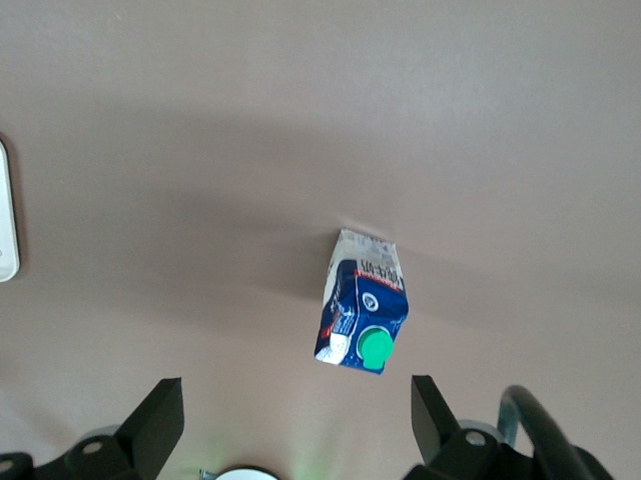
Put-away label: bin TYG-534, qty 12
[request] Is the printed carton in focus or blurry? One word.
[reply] Focus.
[request] What's the depth to the milk at x=365, y=303?
[reply] 0.354 meters
[request] i need the depth for the spot at x=71, y=175
[reply] 0.515 meters
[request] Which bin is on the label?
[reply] Bin TYG-534.
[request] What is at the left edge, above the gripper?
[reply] It is a white object with rounded corners, only partly in view.
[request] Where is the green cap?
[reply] The green cap is on the blue and white carton.
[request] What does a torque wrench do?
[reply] It tightens a bolt or nut to a set torque.
